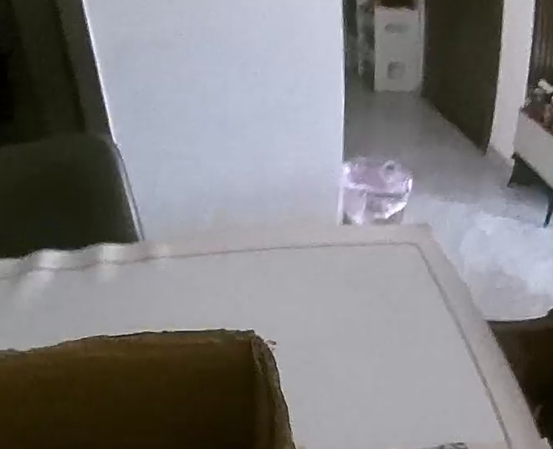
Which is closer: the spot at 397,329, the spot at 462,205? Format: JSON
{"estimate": "spot at 397,329"}

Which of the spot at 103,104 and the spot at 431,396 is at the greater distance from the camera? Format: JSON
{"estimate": "spot at 103,104"}

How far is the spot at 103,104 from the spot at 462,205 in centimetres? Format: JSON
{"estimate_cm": 155}

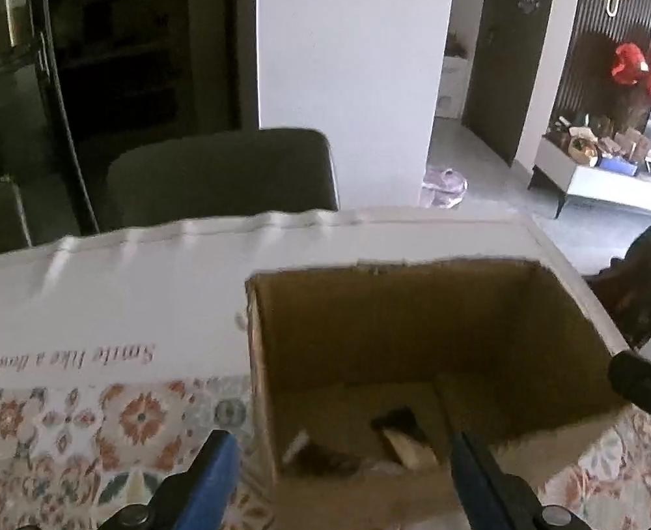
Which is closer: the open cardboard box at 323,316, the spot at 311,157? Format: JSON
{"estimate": "open cardboard box at 323,316"}

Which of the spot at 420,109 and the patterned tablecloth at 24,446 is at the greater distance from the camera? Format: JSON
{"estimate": "spot at 420,109"}

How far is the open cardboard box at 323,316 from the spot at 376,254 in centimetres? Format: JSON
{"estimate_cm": 26}

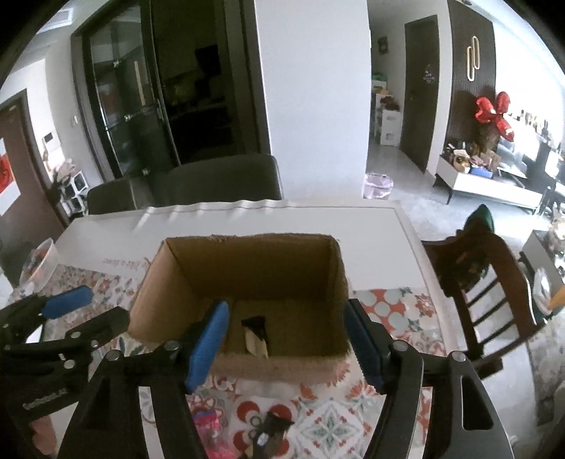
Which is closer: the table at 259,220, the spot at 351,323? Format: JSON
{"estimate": "spot at 351,323"}

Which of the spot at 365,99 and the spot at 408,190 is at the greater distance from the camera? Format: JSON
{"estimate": "spot at 408,190"}

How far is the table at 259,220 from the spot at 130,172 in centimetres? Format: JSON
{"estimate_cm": 171}

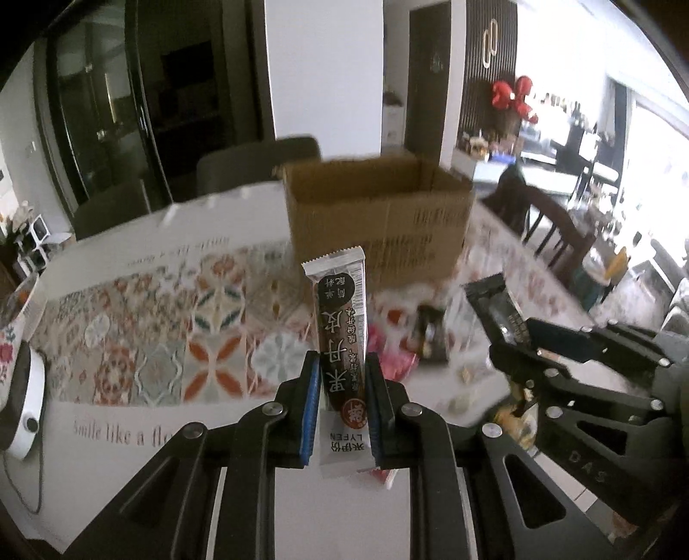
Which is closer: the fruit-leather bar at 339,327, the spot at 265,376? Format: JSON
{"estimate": "fruit-leather bar at 339,327"}

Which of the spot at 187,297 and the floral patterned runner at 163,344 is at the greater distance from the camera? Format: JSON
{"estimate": "spot at 187,297"}

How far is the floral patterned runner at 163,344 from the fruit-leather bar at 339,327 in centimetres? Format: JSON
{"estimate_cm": 33}

